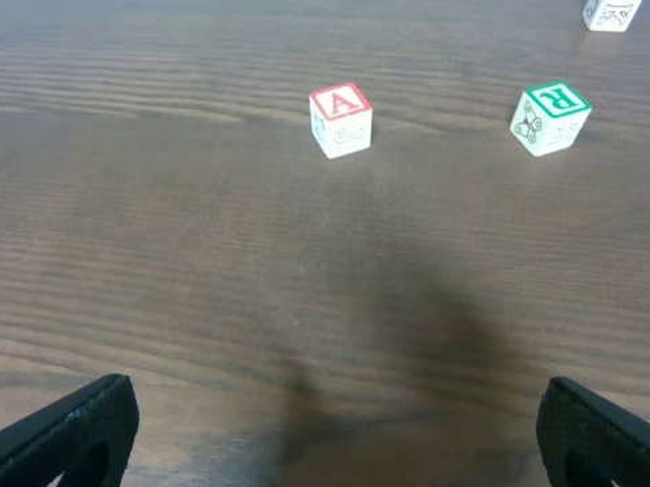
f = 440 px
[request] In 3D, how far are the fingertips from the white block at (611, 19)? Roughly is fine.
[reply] 401 mm
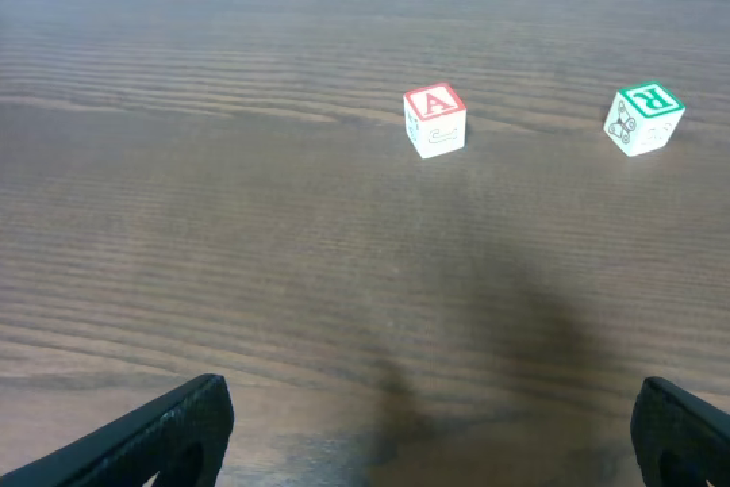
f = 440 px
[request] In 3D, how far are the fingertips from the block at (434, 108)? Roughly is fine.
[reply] 199 mm
